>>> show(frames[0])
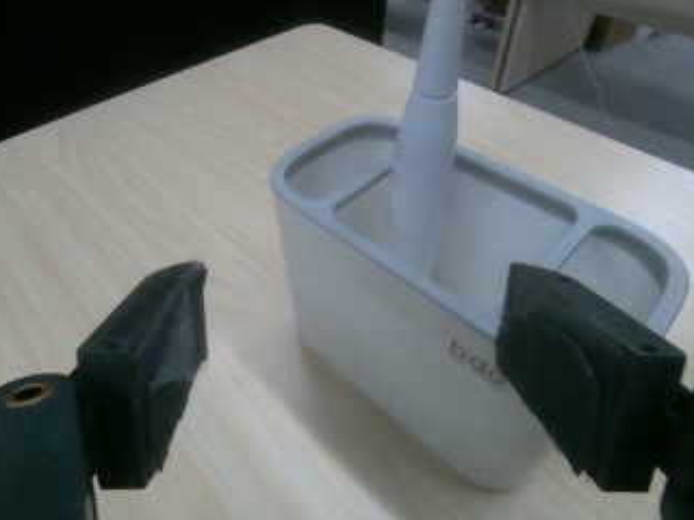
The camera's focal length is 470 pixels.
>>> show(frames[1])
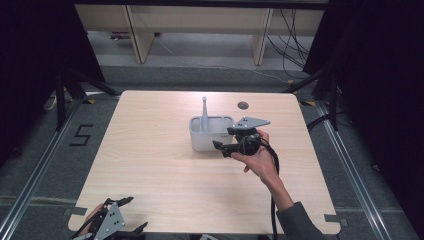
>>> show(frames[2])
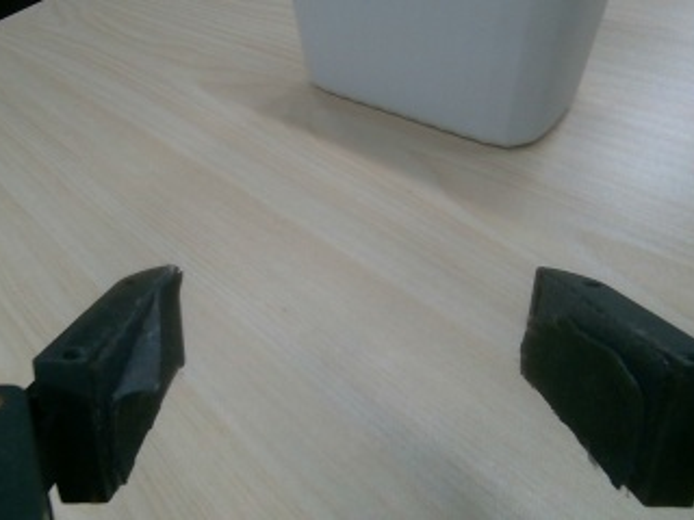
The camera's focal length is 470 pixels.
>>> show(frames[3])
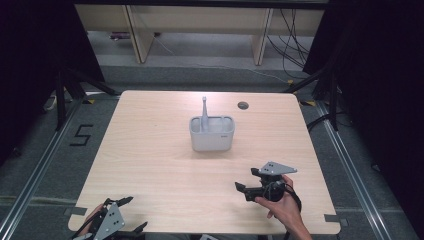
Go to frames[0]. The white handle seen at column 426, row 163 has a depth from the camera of 18.1 cm.
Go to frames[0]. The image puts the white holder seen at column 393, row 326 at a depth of 18.3 cm.
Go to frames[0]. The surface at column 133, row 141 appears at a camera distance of 41.2 cm.
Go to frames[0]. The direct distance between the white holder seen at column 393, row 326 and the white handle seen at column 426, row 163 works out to 6.3 cm.
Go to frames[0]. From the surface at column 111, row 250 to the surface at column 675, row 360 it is 33.2 cm.
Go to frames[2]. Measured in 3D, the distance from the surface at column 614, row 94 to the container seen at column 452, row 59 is 10.0 cm.
